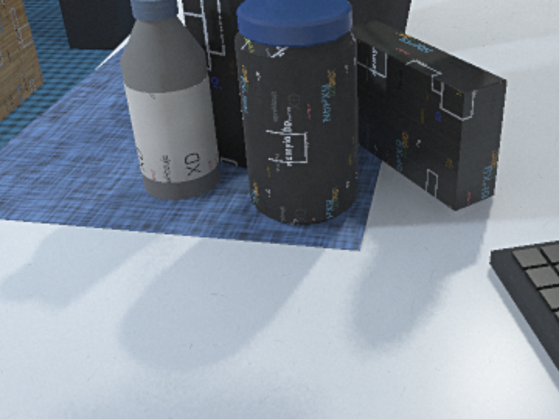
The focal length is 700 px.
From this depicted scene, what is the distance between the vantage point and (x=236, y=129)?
1.786ft

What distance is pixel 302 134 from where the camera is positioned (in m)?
0.445

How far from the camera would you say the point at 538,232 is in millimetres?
466

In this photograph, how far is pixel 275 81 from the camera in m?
0.428

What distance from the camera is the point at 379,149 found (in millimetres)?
555
